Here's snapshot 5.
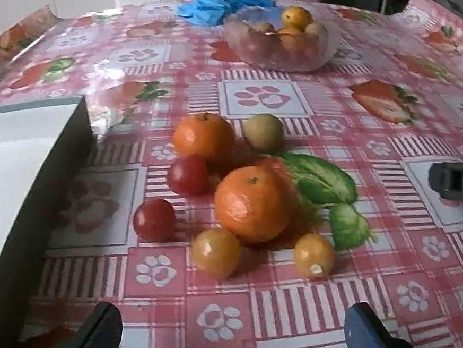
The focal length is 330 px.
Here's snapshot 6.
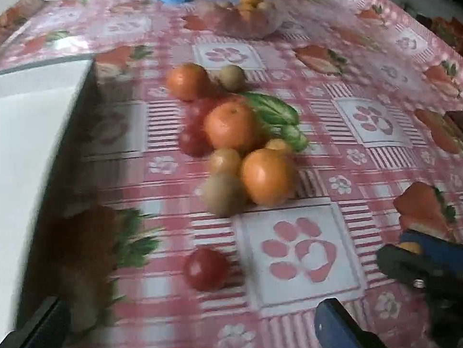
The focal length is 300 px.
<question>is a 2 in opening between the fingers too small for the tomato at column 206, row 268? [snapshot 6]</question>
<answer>No</answer>
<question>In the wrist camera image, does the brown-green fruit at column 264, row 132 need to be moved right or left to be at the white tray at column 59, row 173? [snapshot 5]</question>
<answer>left</answer>
